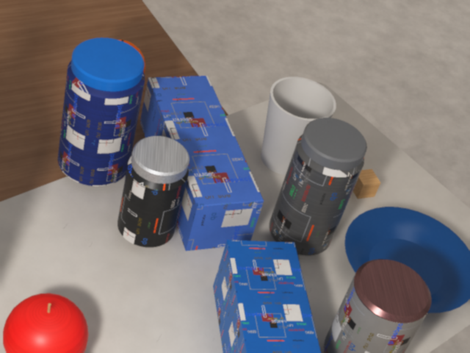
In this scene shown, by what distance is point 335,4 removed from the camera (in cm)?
272.2

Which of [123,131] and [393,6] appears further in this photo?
[393,6]

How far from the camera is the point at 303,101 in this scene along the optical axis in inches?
42.54

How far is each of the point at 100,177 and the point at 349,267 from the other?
287 millimetres

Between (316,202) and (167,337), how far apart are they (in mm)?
203

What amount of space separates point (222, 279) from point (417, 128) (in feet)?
5.135

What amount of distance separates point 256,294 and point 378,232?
0.788 feet

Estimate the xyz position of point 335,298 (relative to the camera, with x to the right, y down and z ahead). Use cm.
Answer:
(10.6, 12.8, 96.2)

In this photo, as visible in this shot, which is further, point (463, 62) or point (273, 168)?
point (463, 62)

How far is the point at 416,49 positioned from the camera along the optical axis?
2637 millimetres

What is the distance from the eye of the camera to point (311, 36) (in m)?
2.571

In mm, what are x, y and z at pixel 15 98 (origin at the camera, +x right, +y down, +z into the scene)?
(-260, -92, 1080)

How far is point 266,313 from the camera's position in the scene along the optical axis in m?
0.833

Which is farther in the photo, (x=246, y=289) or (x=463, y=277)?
(x=463, y=277)

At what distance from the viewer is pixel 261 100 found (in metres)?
2.313

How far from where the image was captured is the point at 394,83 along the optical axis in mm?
2492

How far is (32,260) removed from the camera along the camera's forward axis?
912 mm
